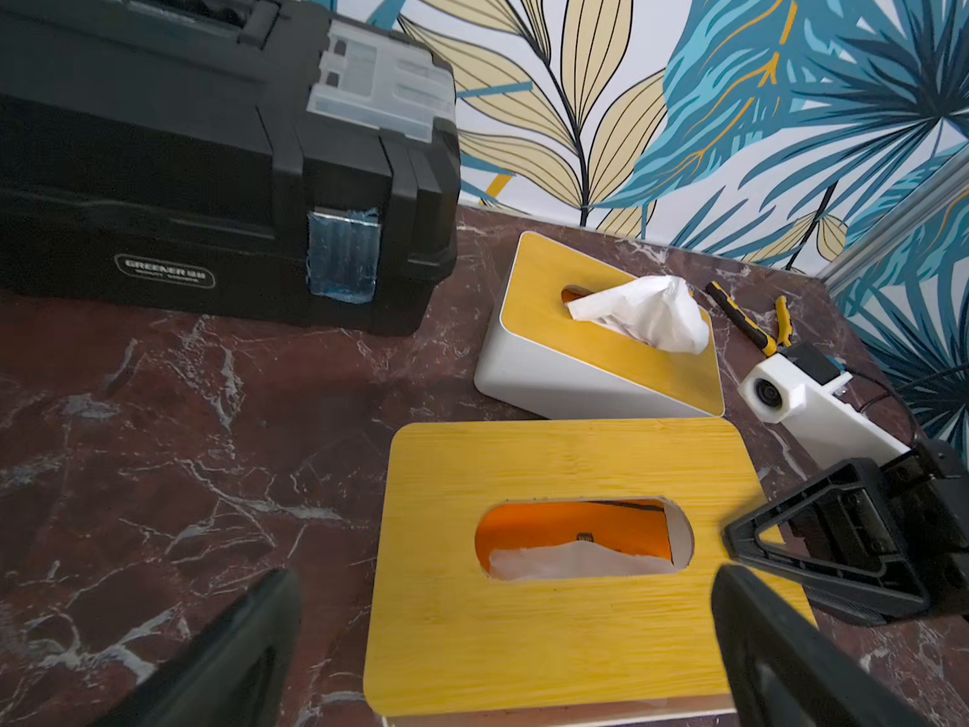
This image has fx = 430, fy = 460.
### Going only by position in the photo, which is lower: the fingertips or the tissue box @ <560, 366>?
The fingertips

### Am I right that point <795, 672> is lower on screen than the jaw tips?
Yes

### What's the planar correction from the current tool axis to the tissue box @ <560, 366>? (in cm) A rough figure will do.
Right 5 cm and down 9 cm

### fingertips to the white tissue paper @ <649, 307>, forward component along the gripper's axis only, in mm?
Approximately 268 mm

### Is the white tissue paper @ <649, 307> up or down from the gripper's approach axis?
Down

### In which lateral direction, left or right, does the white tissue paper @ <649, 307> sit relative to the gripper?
Right

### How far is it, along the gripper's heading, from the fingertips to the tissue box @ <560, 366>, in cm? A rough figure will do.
Approximately 25 cm

